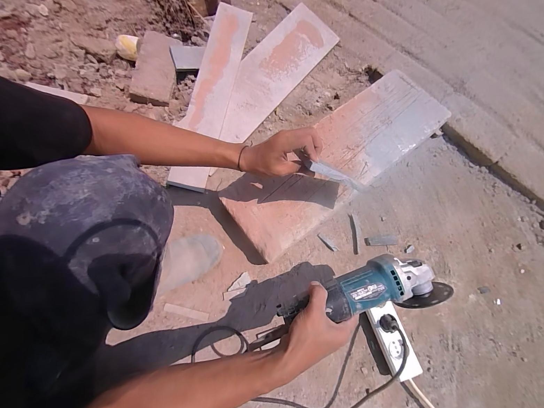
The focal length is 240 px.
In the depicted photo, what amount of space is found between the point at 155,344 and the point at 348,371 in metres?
0.435

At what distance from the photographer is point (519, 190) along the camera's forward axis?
2.095 feet

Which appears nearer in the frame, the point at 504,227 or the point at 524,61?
the point at 504,227

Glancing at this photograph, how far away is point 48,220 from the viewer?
0.534ft

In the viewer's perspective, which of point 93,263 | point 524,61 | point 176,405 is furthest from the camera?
point 524,61

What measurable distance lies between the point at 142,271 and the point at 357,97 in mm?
637

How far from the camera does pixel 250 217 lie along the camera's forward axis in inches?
20.80

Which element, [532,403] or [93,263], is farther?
[532,403]

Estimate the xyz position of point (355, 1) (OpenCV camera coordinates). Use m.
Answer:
(0.286, -0.698, 0.815)

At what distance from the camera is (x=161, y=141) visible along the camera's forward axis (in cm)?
37.7

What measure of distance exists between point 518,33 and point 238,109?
928 millimetres

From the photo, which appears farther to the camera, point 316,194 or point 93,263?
point 316,194

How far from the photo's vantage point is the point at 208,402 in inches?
11.07

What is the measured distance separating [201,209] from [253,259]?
19.8 cm

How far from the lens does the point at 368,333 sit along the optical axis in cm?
53.3

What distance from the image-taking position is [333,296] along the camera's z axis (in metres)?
0.353

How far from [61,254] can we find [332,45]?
879 millimetres

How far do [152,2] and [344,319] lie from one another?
1010mm

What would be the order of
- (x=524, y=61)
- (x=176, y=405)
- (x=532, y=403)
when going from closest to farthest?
(x=176, y=405), (x=532, y=403), (x=524, y=61)

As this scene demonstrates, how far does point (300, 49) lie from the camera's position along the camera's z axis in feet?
2.436

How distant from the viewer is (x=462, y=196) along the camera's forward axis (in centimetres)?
64.7

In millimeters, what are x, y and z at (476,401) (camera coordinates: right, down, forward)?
(441, 427, 509)

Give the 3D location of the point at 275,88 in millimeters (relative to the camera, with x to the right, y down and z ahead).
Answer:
(10, -352, 723)
